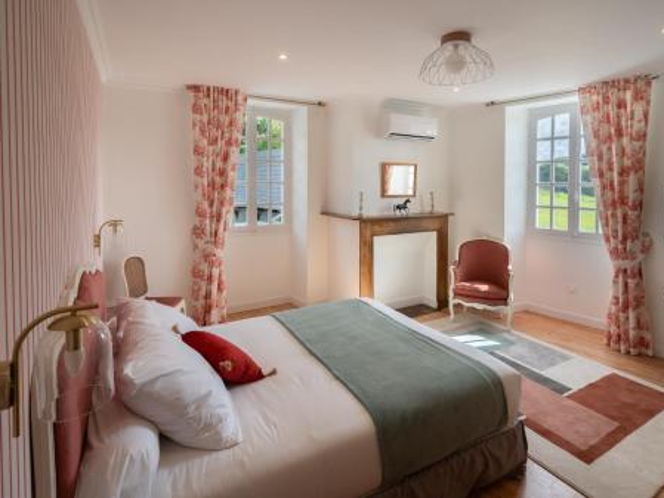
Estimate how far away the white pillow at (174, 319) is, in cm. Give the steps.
Edges: (150, 301), (190, 331)
Real size ≈ 29.5 cm
Size in the image = √((190 - 150)² + (331 - 301)²) = 50 px
Focal length ≈ 410 px
Depth = focal length × real size / size in the image = 410 × 29.5 / 50 = 241.9 cm
